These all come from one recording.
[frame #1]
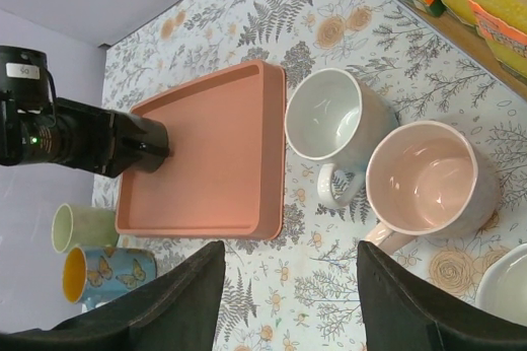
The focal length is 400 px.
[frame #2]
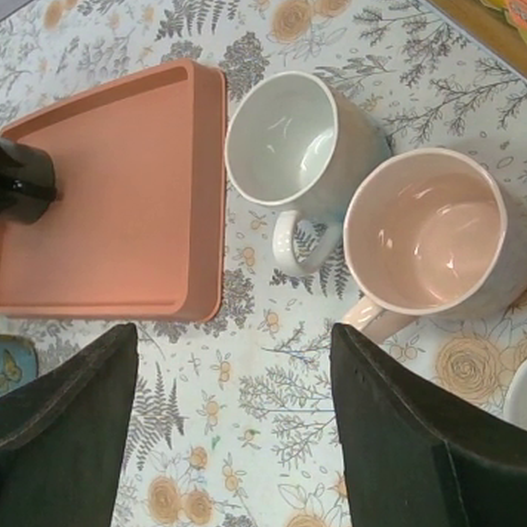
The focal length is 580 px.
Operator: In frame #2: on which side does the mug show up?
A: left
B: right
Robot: B
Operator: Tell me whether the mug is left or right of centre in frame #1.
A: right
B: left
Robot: A
